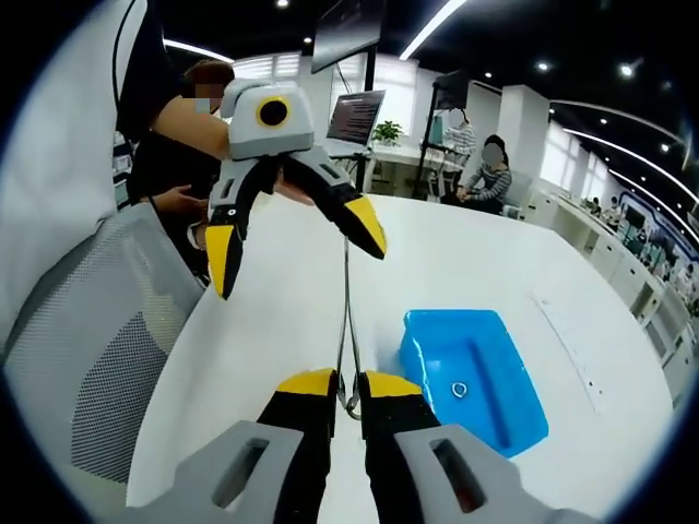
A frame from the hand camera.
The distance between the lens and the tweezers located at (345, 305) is 0.3 m.
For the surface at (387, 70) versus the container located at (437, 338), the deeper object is the surface at (387, 70).
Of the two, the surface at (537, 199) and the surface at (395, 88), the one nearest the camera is the surface at (537, 199).
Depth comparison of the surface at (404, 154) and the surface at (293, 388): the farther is the surface at (404, 154).
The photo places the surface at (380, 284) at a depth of 0.3 m.
